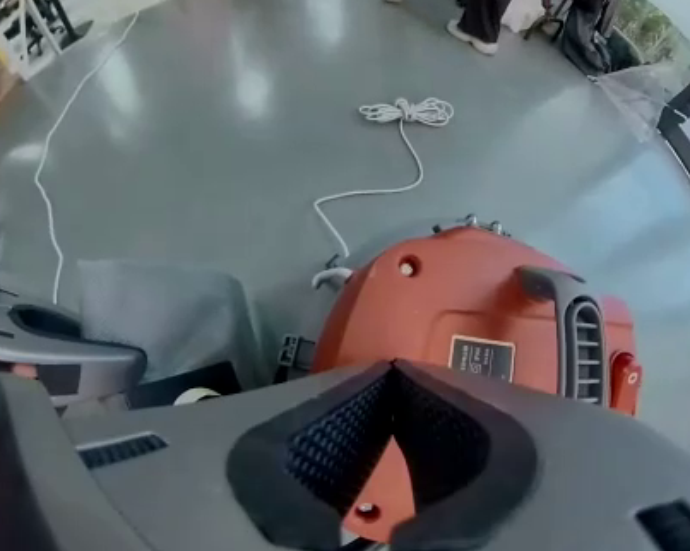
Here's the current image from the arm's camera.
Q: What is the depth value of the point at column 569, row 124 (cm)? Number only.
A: 74.1
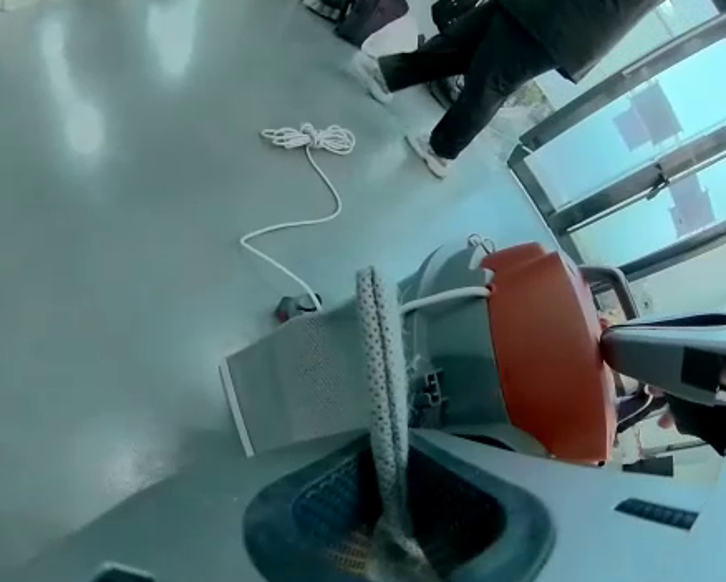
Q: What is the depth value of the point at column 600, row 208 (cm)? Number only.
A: 166.4
